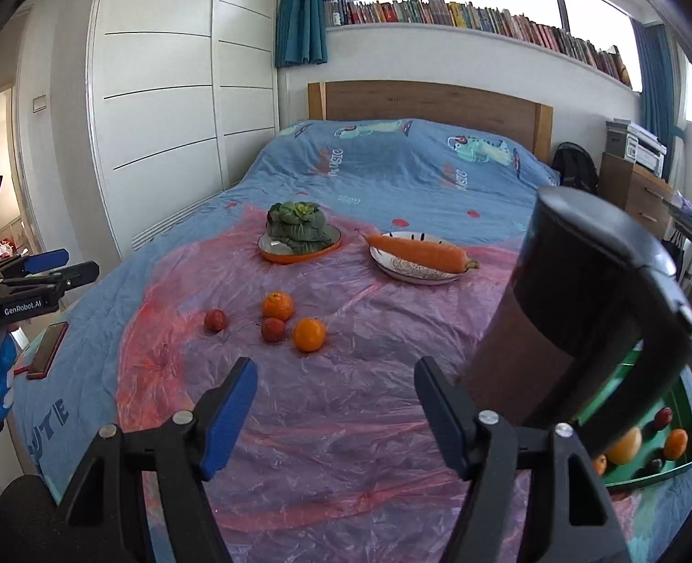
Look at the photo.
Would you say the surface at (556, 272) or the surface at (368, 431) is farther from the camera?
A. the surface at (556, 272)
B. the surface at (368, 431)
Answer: B. the surface at (368, 431)
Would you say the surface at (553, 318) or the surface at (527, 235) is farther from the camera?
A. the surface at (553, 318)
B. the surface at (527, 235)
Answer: B. the surface at (527, 235)
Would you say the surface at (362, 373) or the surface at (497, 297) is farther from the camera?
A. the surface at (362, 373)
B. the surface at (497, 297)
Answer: B. the surface at (497, 297)
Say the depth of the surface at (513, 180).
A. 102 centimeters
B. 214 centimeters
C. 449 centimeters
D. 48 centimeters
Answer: A. 102 centimeters
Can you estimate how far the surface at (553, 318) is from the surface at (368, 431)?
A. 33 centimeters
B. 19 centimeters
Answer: B. 19 centimeters
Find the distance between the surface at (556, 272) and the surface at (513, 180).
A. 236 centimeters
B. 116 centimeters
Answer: B. 116 centimeters
